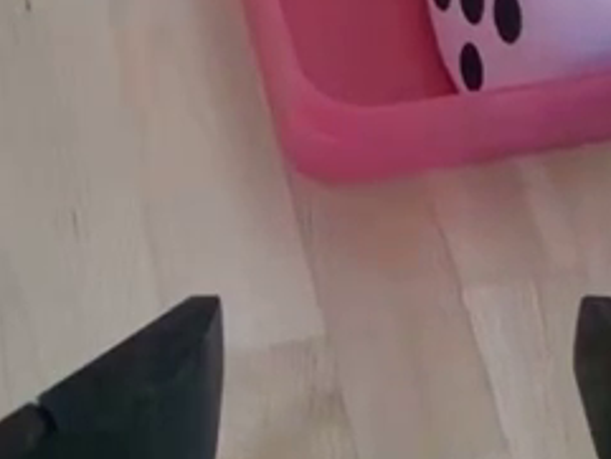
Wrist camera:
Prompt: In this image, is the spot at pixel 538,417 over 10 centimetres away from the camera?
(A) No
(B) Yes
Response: B

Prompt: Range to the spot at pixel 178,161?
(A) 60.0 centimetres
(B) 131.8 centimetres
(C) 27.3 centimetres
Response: C

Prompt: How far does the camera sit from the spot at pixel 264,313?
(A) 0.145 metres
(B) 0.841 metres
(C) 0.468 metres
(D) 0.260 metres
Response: D

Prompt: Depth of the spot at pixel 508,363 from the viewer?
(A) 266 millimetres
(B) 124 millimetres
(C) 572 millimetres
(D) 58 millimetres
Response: A

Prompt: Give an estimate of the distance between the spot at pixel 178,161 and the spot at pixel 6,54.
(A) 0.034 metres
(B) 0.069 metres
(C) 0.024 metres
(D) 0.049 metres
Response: B

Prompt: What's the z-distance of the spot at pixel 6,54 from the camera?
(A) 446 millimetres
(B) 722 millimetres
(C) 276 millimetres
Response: C

